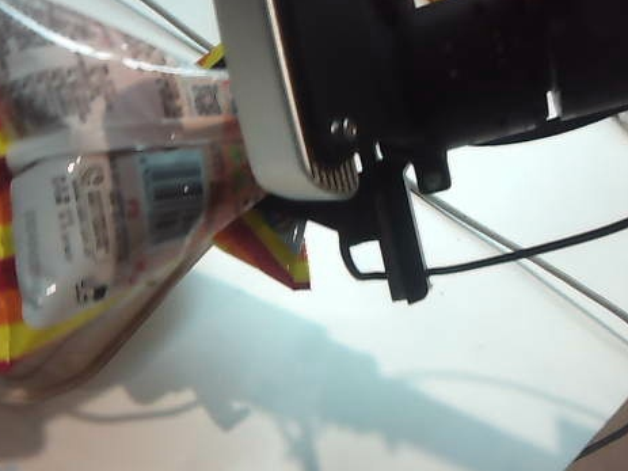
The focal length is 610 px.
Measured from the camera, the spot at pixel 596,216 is 25.5 inches away.
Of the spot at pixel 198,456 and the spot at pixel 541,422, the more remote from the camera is the spot at pixel 541,422.
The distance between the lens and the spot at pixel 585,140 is 29.6 inches.
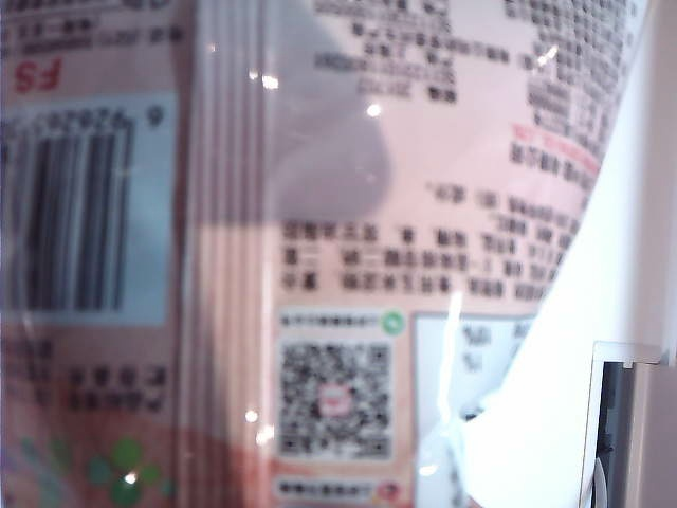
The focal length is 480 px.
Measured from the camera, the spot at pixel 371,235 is 2.0 inches away.
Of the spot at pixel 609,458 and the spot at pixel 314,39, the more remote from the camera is the spot at pixel 609,458.
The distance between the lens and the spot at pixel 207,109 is 2.0 inches.
